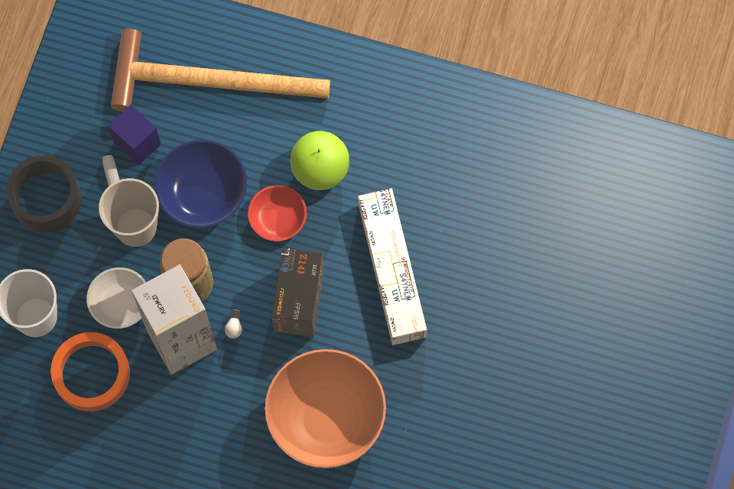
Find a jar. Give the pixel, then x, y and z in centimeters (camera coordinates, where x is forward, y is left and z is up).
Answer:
(189, 264), at (297.8, 22.5, -2.6)

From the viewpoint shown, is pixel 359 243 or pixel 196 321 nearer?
pixel 196 321

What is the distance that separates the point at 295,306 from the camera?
3.00 meters

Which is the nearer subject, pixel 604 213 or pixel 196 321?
pixel 196 321

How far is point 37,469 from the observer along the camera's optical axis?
9.897ft

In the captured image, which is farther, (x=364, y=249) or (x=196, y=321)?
(x=364, y=249)

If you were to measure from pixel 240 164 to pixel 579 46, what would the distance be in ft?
3.98

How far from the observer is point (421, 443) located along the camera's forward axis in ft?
9.91

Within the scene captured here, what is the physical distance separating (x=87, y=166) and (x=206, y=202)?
6.65 inches

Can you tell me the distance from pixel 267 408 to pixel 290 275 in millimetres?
175

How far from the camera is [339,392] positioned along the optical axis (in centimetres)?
303.6

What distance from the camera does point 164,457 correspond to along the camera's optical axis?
301.9cm

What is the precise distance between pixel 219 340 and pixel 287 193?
217mm

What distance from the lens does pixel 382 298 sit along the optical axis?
9.970 ft

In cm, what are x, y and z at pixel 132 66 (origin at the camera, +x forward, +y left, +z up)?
(315.3, 31.6, 24.1)

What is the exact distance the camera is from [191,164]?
123.18 inches

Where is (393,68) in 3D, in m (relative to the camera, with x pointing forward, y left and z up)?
(3.174, -0.036, 0.239)

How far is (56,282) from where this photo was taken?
3.09 m
